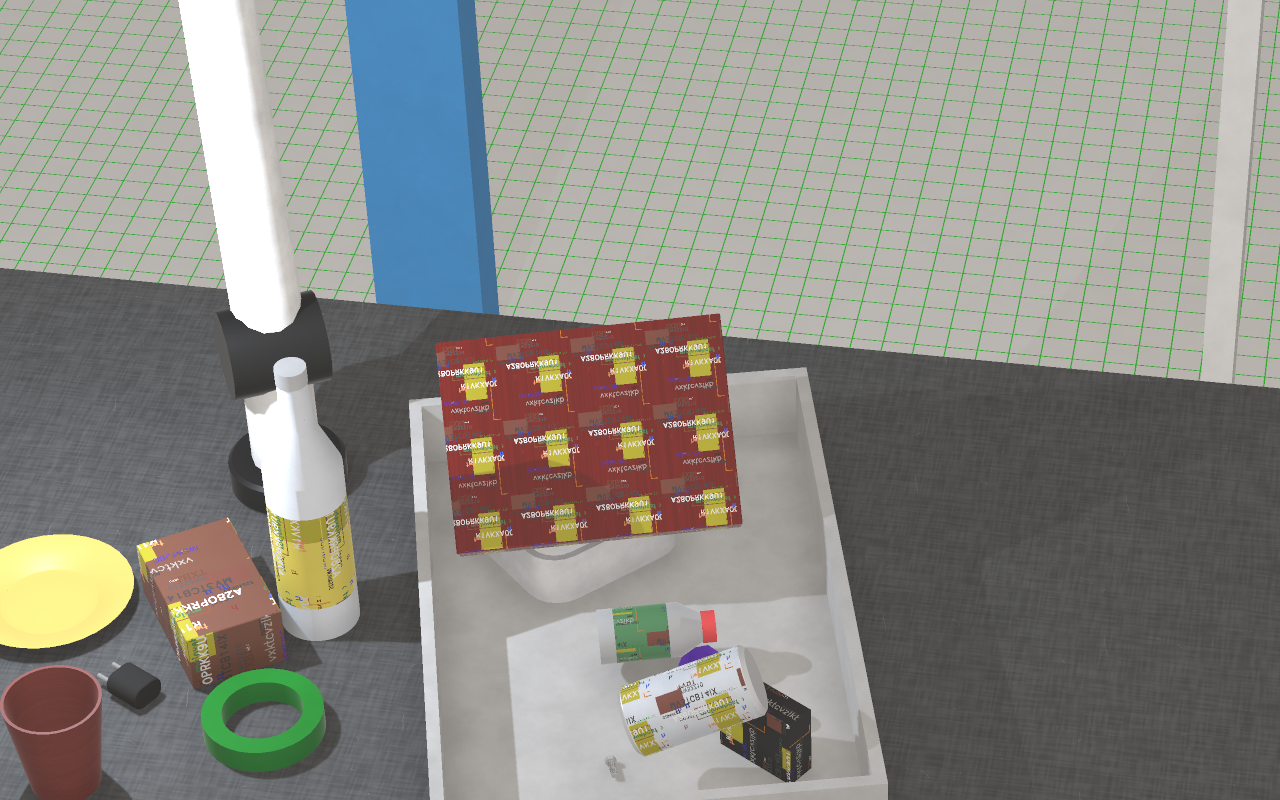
What's the distance between the box at x=212, y=603 and the plate at x=60, y=589?
Options: 0.20 m | 0.32 m
0.20 m
In this image, which is closer: the spot at x=419, y=297 or the plate at x=60, y=589?
Options: the spot at x=419, y=297 | the plate at x=60, y=589
the plate at x=60, y=589
What's the as-the-crow-flies distance from the can at x=692, y=701 to the spot at x=731, y=67?
Options: 2.76 m | 1.75 m | 4.37 m
2.76 m
